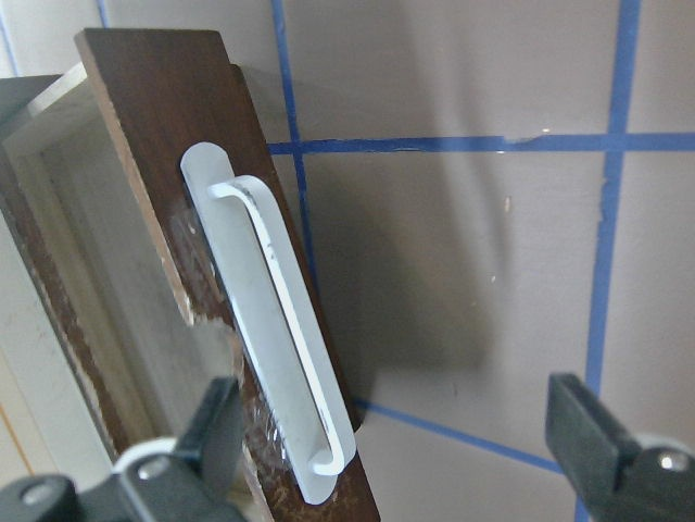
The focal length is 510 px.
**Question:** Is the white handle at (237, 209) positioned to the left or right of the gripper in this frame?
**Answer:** left

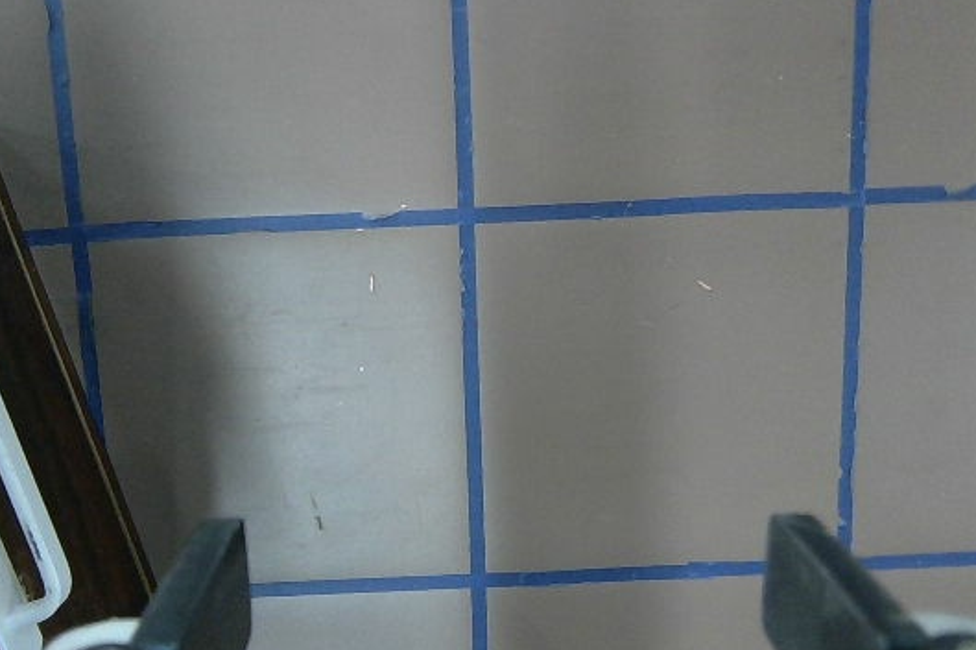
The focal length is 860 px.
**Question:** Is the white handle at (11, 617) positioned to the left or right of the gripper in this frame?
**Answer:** left

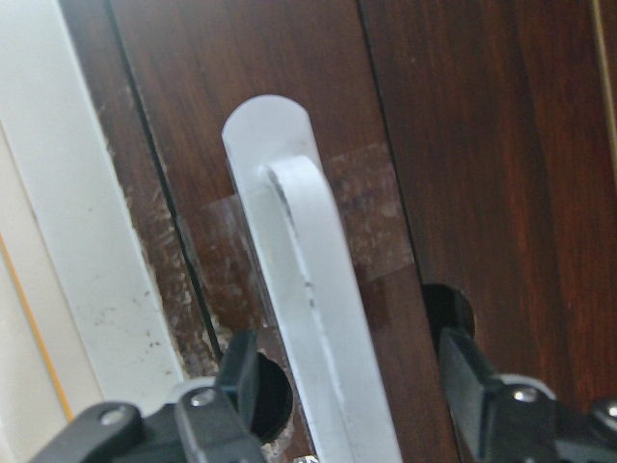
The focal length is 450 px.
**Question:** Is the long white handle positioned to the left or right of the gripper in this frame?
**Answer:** left

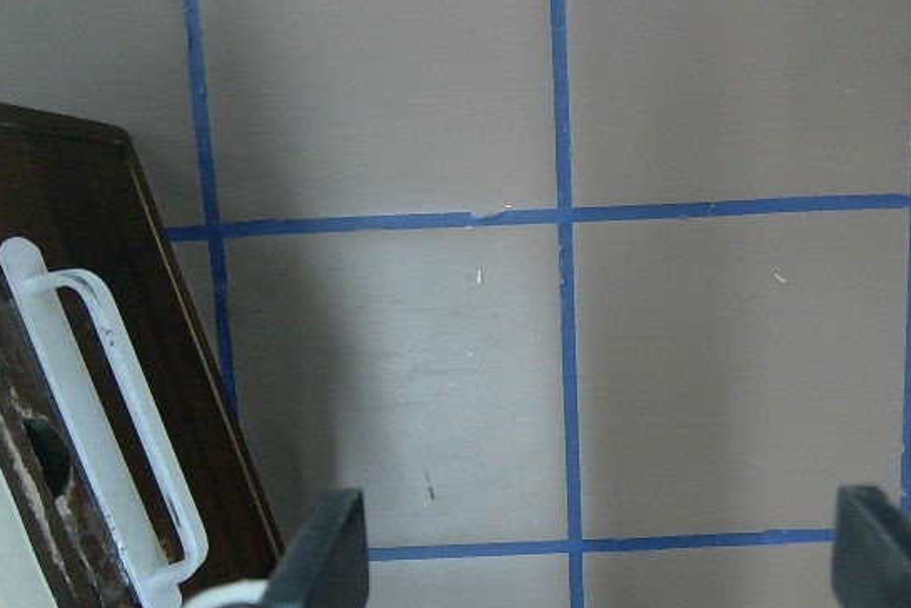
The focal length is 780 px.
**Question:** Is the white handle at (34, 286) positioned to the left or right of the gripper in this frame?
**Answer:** left

